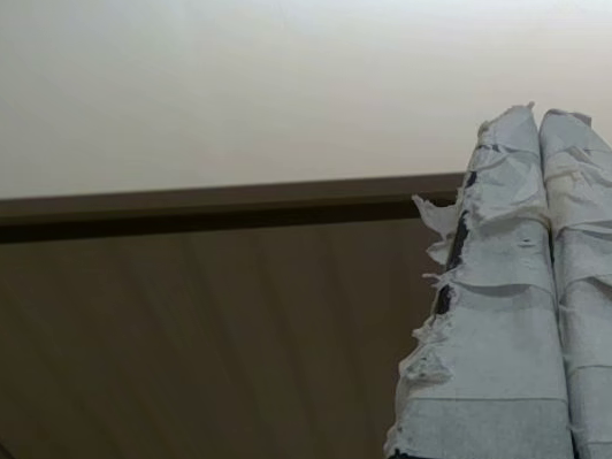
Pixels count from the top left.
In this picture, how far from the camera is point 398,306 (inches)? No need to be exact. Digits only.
21

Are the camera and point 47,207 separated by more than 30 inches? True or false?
false

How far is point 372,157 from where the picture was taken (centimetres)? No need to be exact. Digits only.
47

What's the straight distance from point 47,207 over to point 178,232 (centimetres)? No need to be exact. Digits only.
8

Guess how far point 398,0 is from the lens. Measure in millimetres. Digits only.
591

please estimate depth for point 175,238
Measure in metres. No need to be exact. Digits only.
0.50

